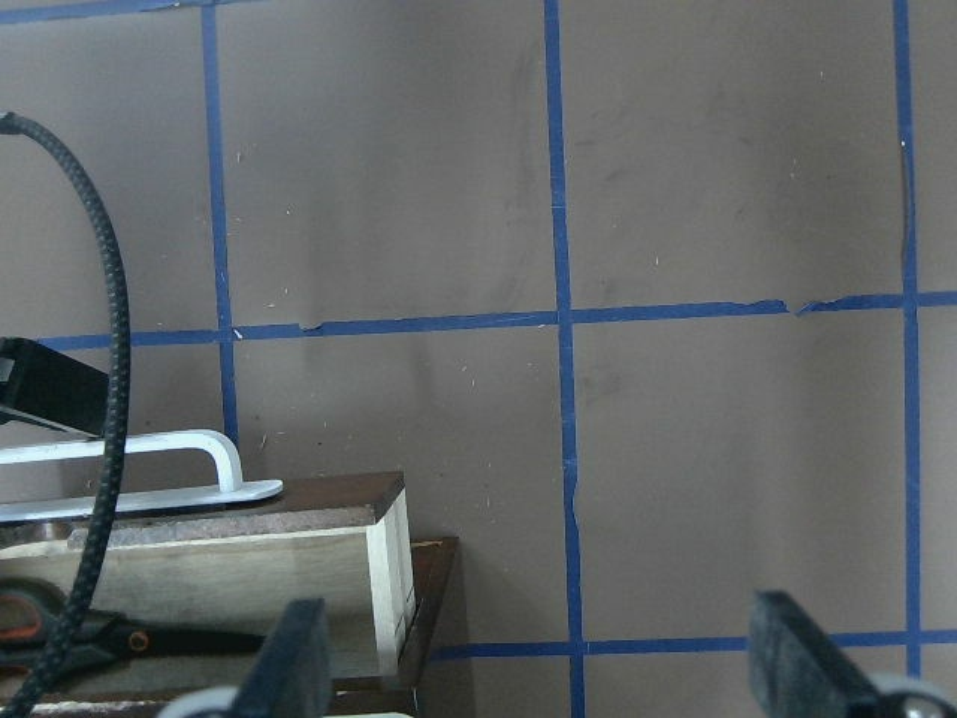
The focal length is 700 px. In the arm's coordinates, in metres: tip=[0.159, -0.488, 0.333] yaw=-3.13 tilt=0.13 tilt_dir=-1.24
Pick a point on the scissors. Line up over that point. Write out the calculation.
Scissors: pixel (108, 639)
Going straight down, the gripper lands at: (522, 450)
Gap right in the image ≈ -0.223 m
Gap up in the image ≈ -0.083 m
Image right, in the arm's axes = (cos(yaw), sin(yaw)) = (cos(-3.13), sin(-3.13)) = (-1.000, -0.012)
Image up, in the arm's axes = (-sin(yaw), cos(yaw)) = (0.012, -1.000)
Move = gap right × image right + gap up × image up = -0.223 × (-1.000, -0.012) + (-0.083) × (0.012, -1.000) = (0.222, 0.086) m
Goal = tip + move = (0.159, -0.488) + (0.222, 0.086) = (0.381, -0.402) m
Distance to move = √(0.222² + 0.086²) = 0.238 m
Already lined up (within 0.02 m)? 0.238 ≥ 0.02, so no
